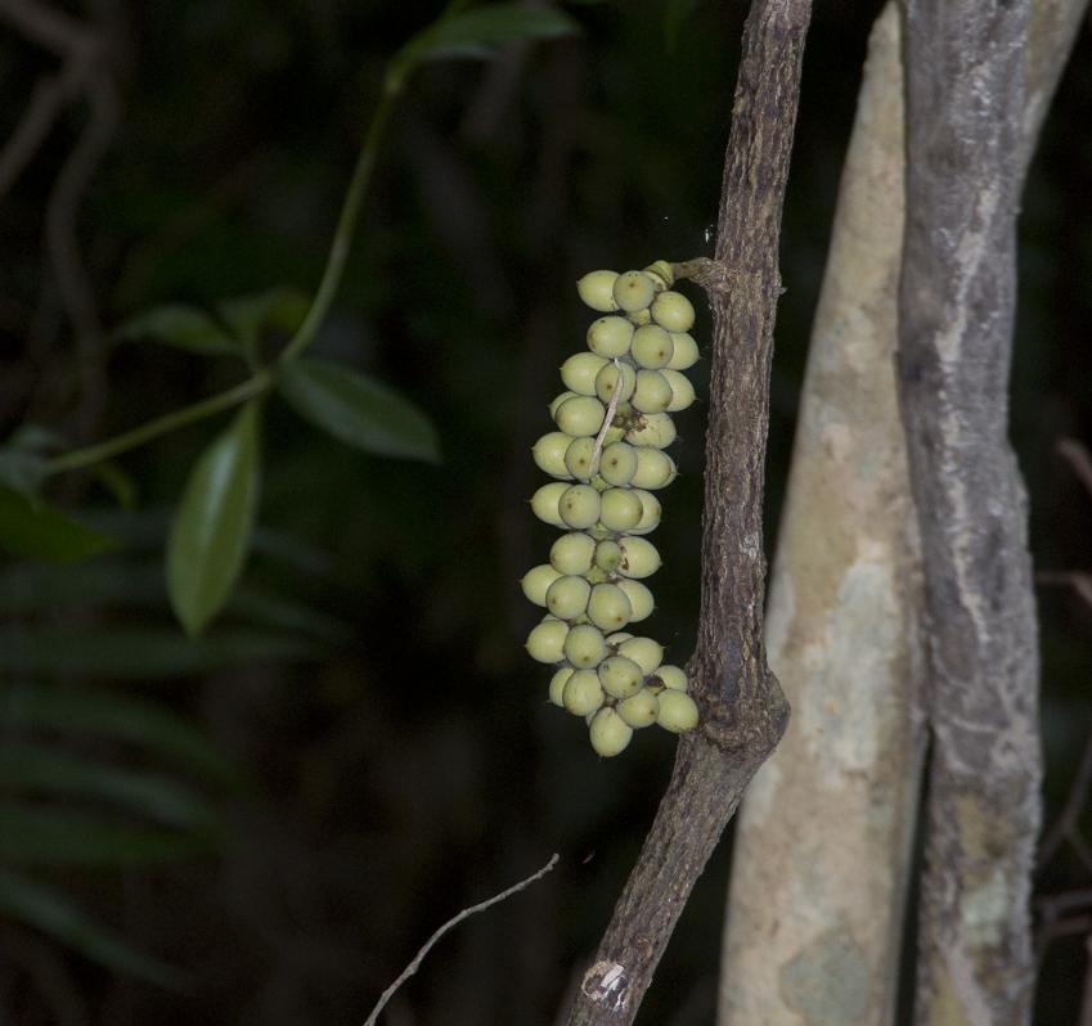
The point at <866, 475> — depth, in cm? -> roughly 54.3cm
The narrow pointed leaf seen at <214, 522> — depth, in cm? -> roughly 65.9cm
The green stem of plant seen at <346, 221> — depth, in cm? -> roughly 68.7cm
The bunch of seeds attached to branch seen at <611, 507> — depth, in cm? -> roughly 46.7cm
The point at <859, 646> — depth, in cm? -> roughly 55.0cm
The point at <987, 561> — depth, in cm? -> roughly 52.5cm
